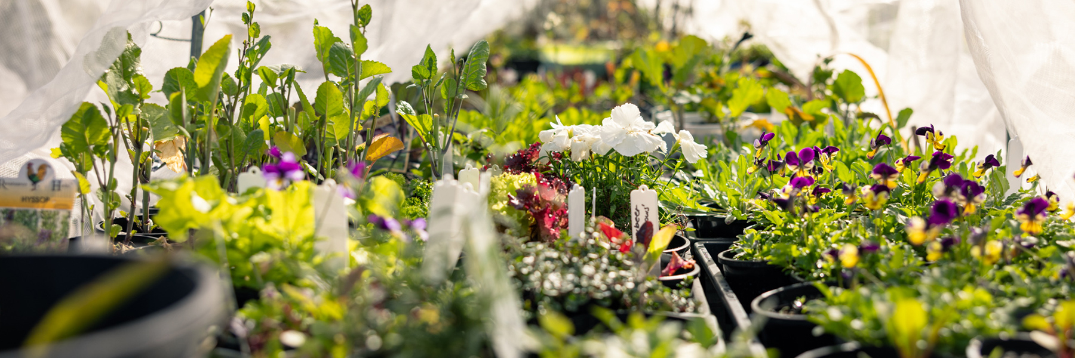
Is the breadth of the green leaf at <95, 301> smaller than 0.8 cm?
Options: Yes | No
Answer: No
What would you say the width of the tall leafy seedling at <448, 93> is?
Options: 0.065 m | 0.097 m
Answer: 0.065 m
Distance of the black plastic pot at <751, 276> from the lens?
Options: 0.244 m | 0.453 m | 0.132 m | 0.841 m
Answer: 0.841 m
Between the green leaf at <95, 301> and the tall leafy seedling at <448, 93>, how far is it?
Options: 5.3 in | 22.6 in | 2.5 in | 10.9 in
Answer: 22.6 in
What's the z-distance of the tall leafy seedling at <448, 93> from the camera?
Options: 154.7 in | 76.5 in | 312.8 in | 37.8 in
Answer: 37.8 in
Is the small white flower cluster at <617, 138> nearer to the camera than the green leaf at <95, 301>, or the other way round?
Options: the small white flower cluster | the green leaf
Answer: the green leaf
